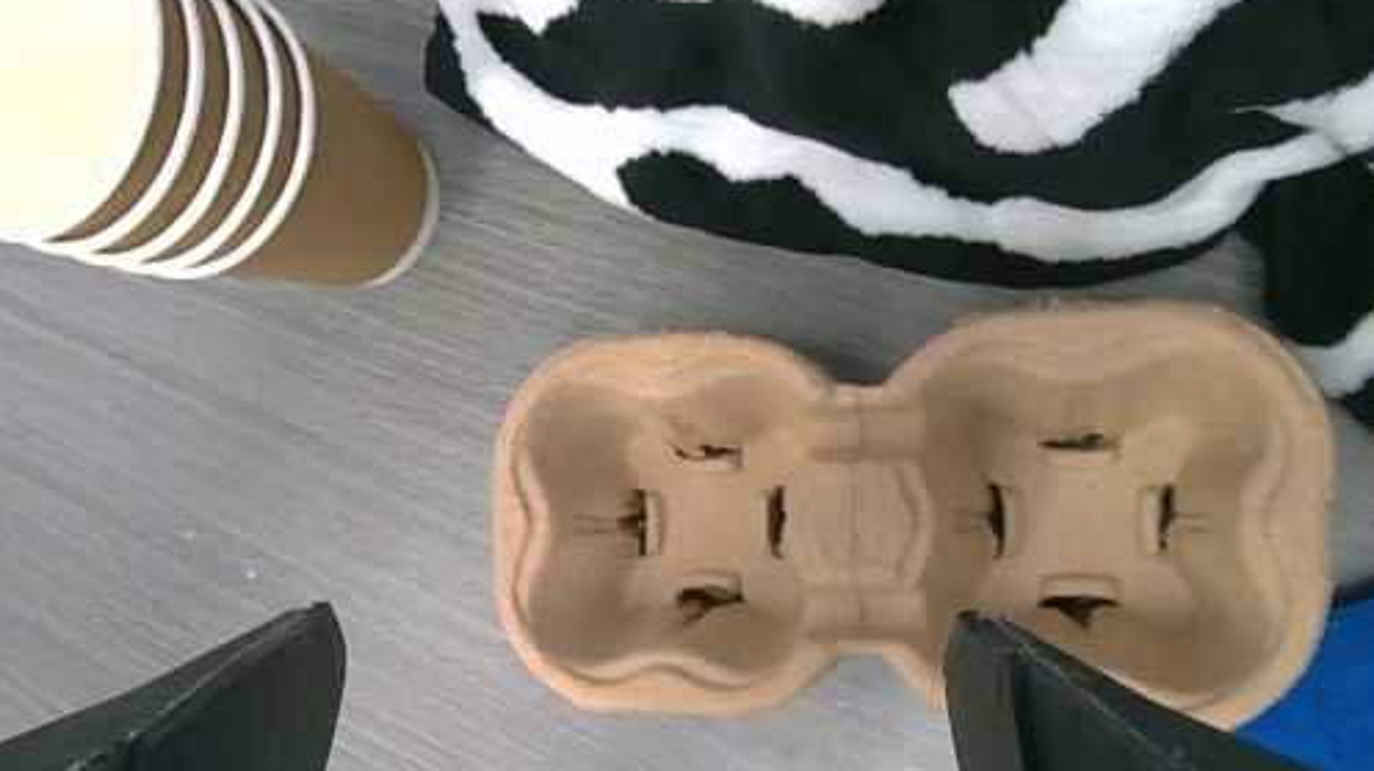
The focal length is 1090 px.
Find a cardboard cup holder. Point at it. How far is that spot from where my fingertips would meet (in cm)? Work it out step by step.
Where the fingertips would meet: pixel (644, 641), depth ≈ 14.9 cm
Cardboard cup holder: pixel (1107, 476), depth ≈ 29.8 cm
Ahead = object depth - fingertip depth = 29.8 - 14.9 = 14.9 cm
Right of the fingertips ≈ 12.5 cm
Down from the fingertips ≈ -2.7 cm
Distance = √(ahead² + right² + down²) = √(14.9² + 12.5² + (-2.7)²) = 19.6 cm
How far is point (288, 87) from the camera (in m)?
0.299
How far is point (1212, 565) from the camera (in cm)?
27.1
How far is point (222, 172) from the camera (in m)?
0.287
